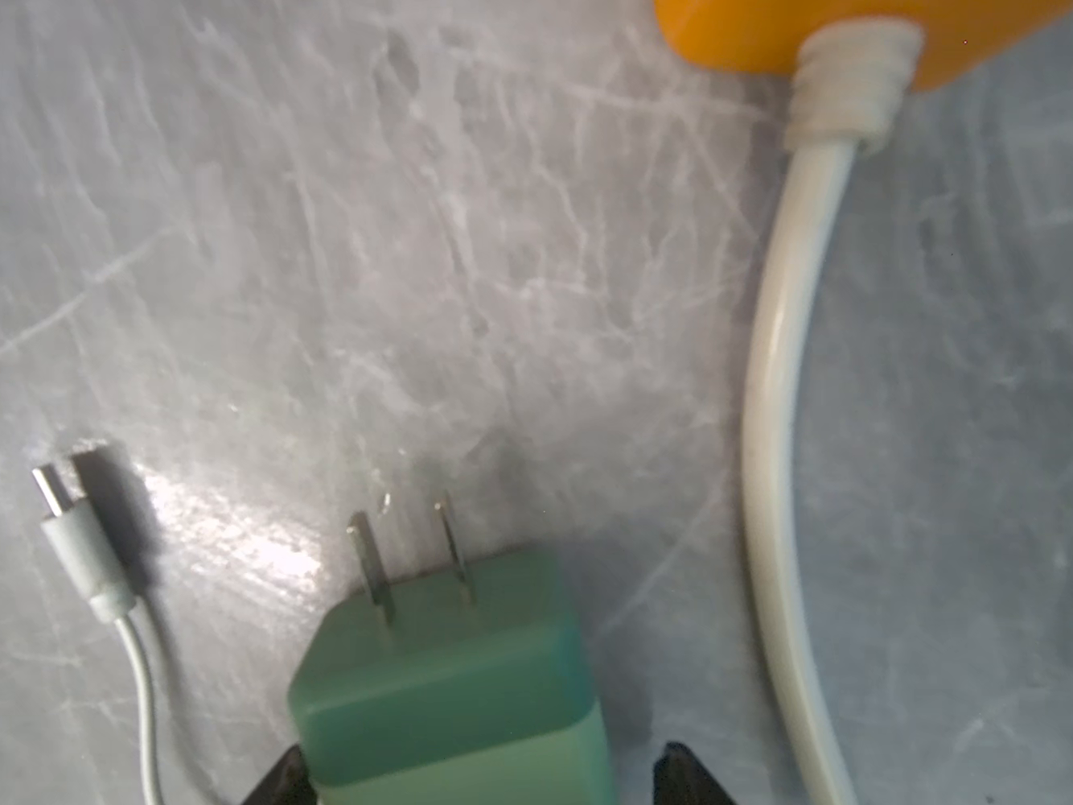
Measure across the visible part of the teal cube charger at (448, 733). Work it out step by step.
Actual size: about 4.1 cm
Opposite edges: (309, 767), (596, 698)
Size in pixels = sqrt((596 - 309)^2 + (767 - 698)^2) = 295 px
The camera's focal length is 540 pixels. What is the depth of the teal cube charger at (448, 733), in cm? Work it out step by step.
Depth = focal length * actual size / size in pixels = 540 * 4.1 / 295 = 7.5 cm
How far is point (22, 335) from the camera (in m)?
0.086
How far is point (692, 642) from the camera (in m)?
0.099
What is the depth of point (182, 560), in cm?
9.4
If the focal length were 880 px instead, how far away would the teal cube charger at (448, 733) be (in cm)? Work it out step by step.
Depth = focal length * actual size / size in pixels = 880 * 4.1 / 295 = 12.2 cm
